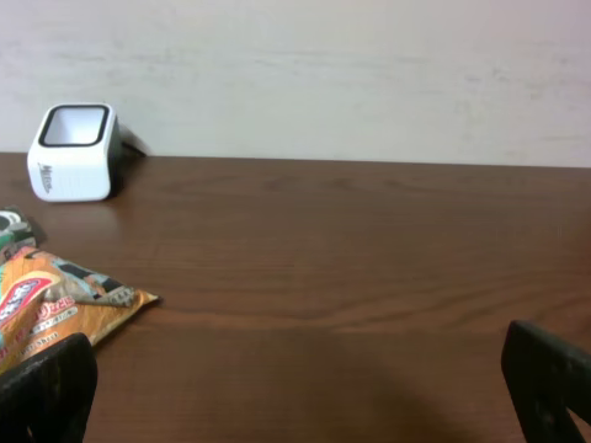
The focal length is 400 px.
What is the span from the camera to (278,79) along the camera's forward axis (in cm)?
54.9

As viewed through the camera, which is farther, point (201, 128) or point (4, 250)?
point (201, 128)

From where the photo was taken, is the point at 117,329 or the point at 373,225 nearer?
the point at 117,329

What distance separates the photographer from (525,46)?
53.4cm

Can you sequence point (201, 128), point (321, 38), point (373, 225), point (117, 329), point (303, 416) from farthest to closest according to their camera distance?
point (201, 128) → point (321, 38) → point (373, 225) → point (117, 329) → point (303, 416)

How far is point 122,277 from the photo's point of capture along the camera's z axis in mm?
365

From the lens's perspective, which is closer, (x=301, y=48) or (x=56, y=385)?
(x=56, y=385)

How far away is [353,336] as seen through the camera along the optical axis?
0.317 m

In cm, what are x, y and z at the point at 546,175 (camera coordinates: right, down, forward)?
(37.4, -6.9, 59.6)

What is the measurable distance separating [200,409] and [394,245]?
0.842 feet

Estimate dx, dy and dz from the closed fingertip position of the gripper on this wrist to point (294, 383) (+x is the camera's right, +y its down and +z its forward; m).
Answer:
(0.001, 0.079, 0.184)

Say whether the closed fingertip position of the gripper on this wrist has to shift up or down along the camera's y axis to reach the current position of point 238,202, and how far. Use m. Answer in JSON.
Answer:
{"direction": "up", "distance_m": 0.058}

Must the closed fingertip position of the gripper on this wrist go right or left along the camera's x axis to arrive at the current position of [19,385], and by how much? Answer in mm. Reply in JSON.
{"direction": "left", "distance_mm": 48}

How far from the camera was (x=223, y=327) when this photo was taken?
32.0 cm

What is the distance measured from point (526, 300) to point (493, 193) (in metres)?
0.217

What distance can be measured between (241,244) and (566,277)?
1.064 feet

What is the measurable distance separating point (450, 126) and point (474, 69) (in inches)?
3.23

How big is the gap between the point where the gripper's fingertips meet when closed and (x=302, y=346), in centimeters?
22.1

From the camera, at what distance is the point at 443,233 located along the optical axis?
450mm

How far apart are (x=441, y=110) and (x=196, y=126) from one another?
356 millimetres

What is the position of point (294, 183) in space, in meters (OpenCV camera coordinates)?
(-0.001, -0.051, 0.541)

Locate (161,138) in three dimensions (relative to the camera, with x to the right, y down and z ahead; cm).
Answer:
(-19.8, -12.3, 58.9)

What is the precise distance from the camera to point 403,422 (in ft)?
0.843

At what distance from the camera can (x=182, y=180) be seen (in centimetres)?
53.6

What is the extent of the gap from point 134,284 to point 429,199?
36.3 cm

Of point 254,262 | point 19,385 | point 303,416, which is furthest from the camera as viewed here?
point 254,262

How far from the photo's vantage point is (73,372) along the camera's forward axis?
8.4 centimetres
